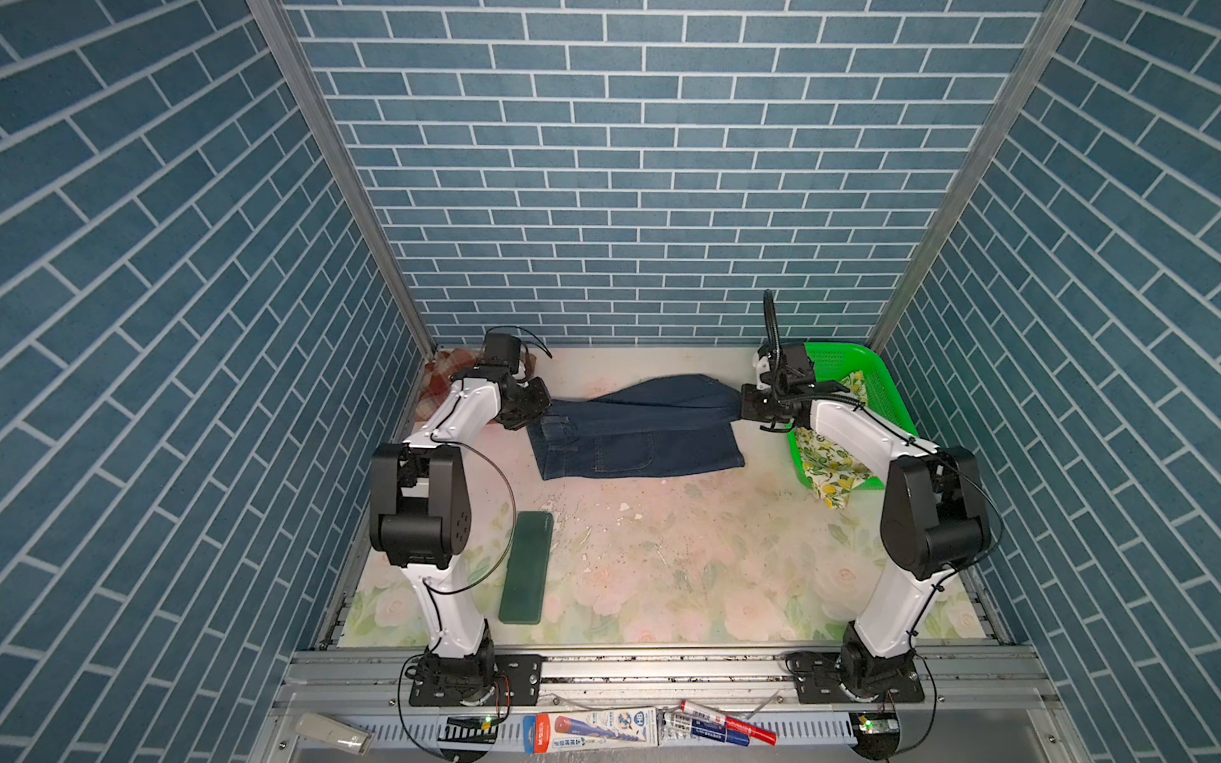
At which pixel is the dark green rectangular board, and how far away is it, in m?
(526, 568), 0.851 m
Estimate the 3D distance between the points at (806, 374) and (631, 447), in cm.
42.3
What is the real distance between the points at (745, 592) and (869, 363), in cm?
61.2
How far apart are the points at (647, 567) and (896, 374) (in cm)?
81.0
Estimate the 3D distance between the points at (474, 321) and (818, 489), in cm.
91.1
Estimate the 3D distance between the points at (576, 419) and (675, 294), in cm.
40.9
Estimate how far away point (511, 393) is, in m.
0.74
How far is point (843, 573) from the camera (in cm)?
86.7
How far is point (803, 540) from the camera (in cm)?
90.9
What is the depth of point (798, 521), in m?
0.93
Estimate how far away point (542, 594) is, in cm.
83.6
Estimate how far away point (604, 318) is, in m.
1.21
